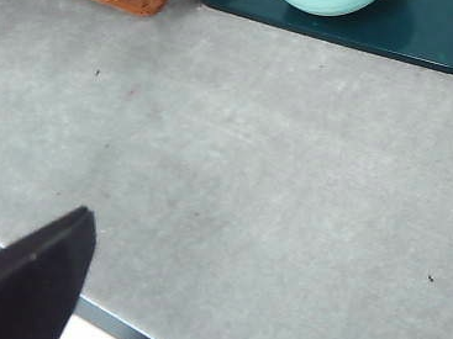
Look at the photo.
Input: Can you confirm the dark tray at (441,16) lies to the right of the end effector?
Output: yes
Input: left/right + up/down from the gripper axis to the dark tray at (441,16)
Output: right 0.113 m / down 0.034 m
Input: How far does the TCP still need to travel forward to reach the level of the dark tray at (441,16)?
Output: 0.329 m
